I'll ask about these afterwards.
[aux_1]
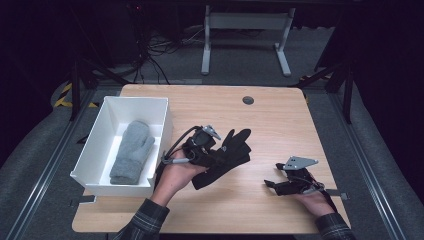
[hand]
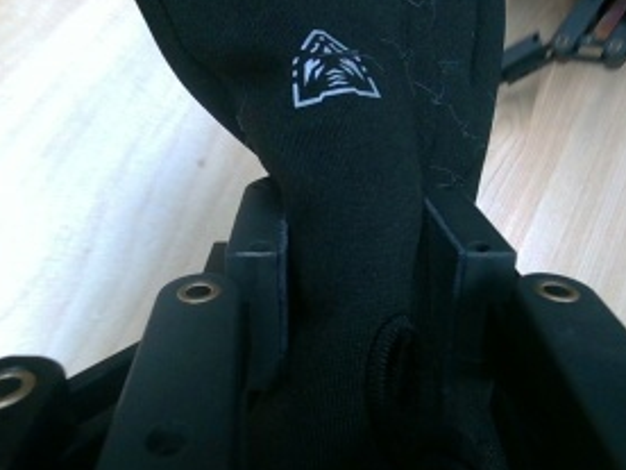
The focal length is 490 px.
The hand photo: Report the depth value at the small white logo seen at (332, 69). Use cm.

about 9.5cm

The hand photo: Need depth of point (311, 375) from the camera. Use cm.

about 8.6cm

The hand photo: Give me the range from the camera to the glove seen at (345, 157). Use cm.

about 9.1cm

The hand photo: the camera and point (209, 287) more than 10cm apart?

no

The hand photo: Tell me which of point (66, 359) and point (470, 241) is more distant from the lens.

point (66, 359)

